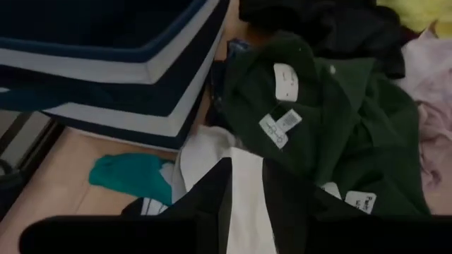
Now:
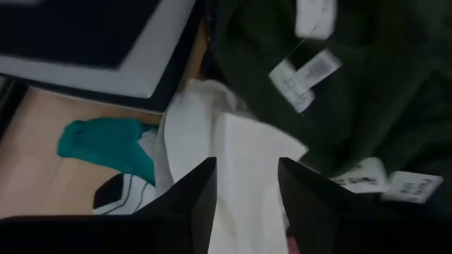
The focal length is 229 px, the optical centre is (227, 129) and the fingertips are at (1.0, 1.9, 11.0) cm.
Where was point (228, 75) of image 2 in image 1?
[230, 123]
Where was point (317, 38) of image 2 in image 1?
[289, 100]
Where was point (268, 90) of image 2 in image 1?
[259, 132]
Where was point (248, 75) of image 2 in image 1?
[245, 123]
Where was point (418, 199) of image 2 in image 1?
[366, 212]
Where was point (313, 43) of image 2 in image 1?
[286, 104]
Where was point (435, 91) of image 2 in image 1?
[361, 135]
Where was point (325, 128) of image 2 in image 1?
[296, 159]
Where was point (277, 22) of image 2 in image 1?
[264, 90]
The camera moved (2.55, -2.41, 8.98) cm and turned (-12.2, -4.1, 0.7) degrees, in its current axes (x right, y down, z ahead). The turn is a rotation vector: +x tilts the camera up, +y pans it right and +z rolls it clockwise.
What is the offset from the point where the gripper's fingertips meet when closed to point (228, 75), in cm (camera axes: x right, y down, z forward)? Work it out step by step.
In image 1: (230, 123)
Lens distortion: small
With the camera's turn undone = (230, 123) rotated by (12.2, 4.1, -0.7) degrees = (246, 73)
Shift in x = 246 − 228 = 18 px
Pixels from centre = 246 − 227 = 19 px
Depth = (focal length × move right − pixels from centre × move ahead) / shift = (229 × 2.55 − 19 × 8.98) / 18 = (583.95 − 170.62) / 18 = 413.33 / 18 = 23.0 cm
Right of the camera = (x − centre x) × depth / focal length = (228 − 227) × 23.0 / 229 = 0.1 cm
Down from the camera = (y − centre y) × depth / focal length = (75 − 129) × 23.0 / 229 = -5.4 cm
Offset = (right, down, depth) − fingertips = (0.1, -5.4, 23.0) − (1.0, 1.9, 11.0) = (-0.9, -7.3, 12.0) cm
Is that point where the fingertips would close? no
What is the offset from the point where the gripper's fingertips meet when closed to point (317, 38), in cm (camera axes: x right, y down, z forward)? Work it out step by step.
In image 1: (289, 100)
Lens distortion: small
With the camera's turn undone = (289, 100) rotated by (12.2, 4.1, -0.7) degrees = (310, 46)
Shift in y = 46 − 38 = 8 px, too small to triangulate
Depth ≈ 17.9 cm
Right of the camera = (x − centre x) × depth / focal length = (317 − 227) × 17.9 / 229 = 7.0 cm
Down from the camera = (y − centre y) × depth / focal length = (38 − 129) × 17.9 / 229 = -7.1 cm
Offset = (right, down, depth) − fingertips = (7.0, -7.1, 17.9) − (1.0, 1.9, 11.0) = (6.0, -9.0, 6.9) cm
Is that point where the fingertips would close? no
